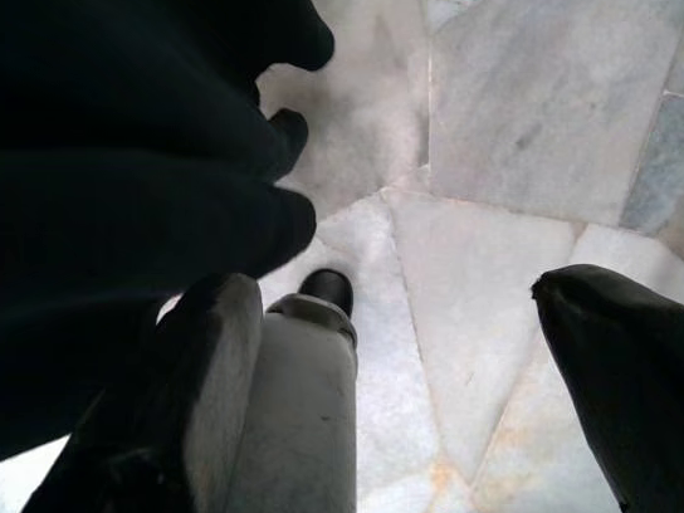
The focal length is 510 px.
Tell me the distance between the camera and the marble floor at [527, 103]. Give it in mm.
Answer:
Roughly 588 millimetres from the viewpoint.
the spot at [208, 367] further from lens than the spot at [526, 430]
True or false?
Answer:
False
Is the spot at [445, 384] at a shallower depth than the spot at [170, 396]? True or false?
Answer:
False
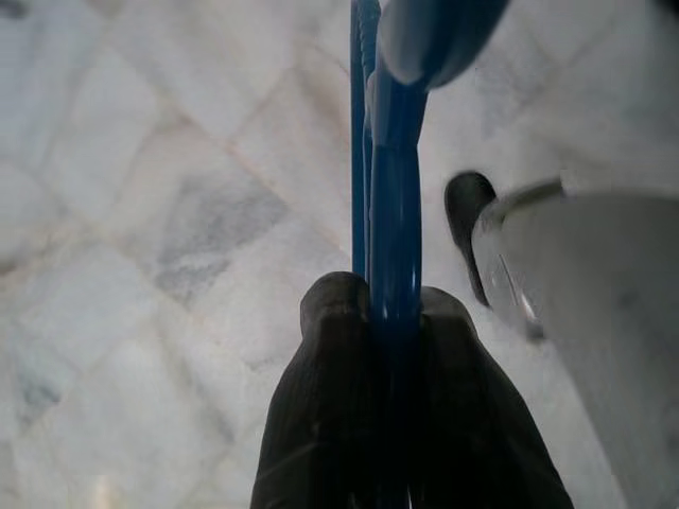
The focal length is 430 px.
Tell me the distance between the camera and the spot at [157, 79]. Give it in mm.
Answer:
Roughly 662 millimetres from the viewpoint.
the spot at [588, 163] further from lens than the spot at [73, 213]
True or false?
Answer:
False
